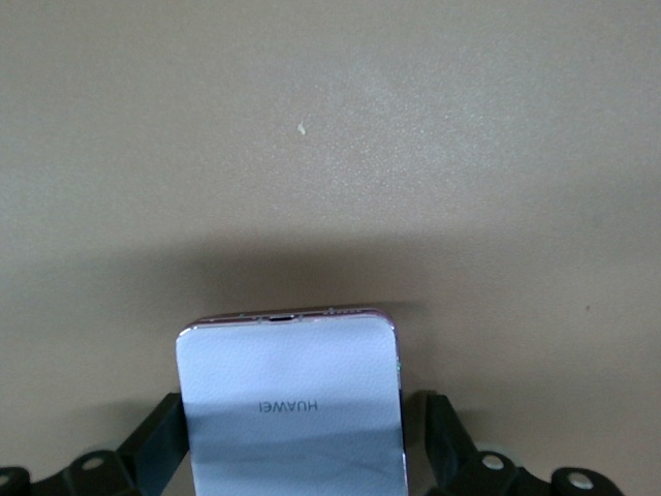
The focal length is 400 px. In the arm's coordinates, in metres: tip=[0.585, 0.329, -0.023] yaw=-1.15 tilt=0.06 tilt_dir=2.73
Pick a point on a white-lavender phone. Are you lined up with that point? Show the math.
White-lavender phone: pixel (290, 393)
Spot straight below the gripper: (308, 403)
Gap right in the image ≈ -0.001 m
Gap up in the image ≈ 0.022 m
Image right, in the arm's axes = (cos(yaw), sin(yaw)) = (cos(-1.15), sin(-1.15)) = (0.408, -0.913)
Image up, in the arm's axes = (-sin(yaw), cos(yaw)) = (0.913, 0.408)
Move = gap right · image right + gap up · image up = -0.001 · (0.408, -0.913) + 0.022 · (0.913, 0.408) = (0.020, 0.010) m
Target = tip + move = (0.585, 0.329) + (0.020, 0.010) = (0.605, 0.339) m
Distance to move = √(0.020² + 0.010²) = 0.022 m
Lined up (within 0.02 m)? 0.022 ≥ 0.02, so no
